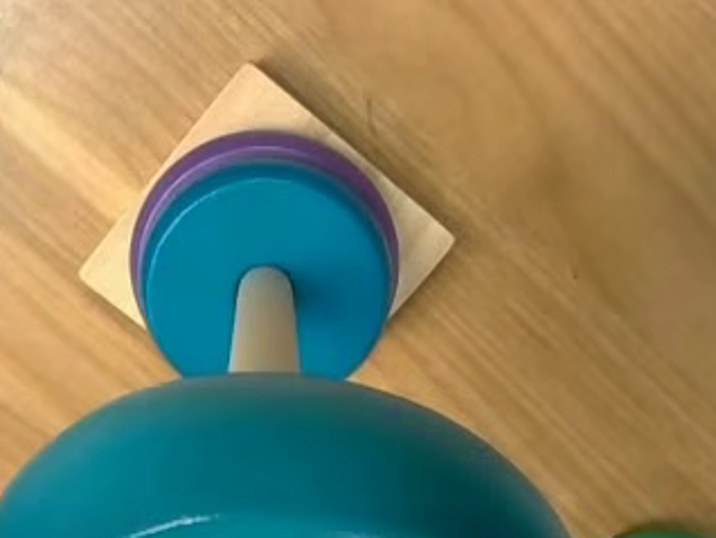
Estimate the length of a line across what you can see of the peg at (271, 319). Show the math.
Actual span ≈ 1.3 cm
Endpoints: (235, 319), (296, 319)
Span in the image = 296 - 235 = 61 px
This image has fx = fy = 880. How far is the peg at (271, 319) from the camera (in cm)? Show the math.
Depth = focal length · actual span / span in the image = 880 · 1.3 / 61 = 18.8 cm
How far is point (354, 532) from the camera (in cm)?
6.8
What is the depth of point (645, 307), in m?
0.292
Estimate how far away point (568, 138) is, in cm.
27.7
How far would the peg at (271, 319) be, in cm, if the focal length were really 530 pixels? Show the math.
Depth = focal length · actual span / span in the image = 530 · 1.3 / 61 = 11.3 cm
